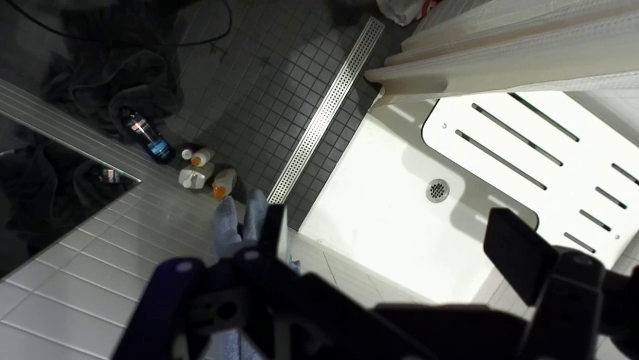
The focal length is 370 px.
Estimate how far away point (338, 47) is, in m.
1.485
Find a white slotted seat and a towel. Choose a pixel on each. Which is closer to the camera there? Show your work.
White slotted seat: pixel (524, 149), depth ≈ 114.3 cm
Towel: pixel (227, 220), depth ≈ 85.2 cm
Compare the depths: 85.2 < 114.3
Answer: towel
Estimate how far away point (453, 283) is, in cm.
183.0
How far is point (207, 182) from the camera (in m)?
1.524
